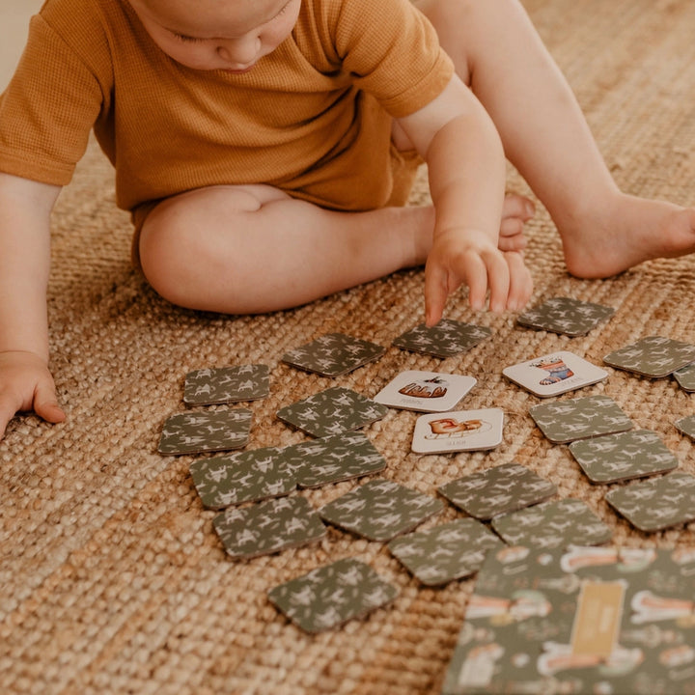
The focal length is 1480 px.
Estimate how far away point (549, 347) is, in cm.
89.7
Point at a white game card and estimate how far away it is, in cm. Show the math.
Location: (555, 374)
Endpoints: (505, 375), (606, 372)
Size in the image = √((606 - 505)² + (375 - 372)²) = 101 px
Real size ≈ 5.9 cm
Depth = focal length · real size / size in the image = 1480 · 5.9 / 101 = 86.5 cm
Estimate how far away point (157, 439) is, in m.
0.83
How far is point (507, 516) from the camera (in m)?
0.74
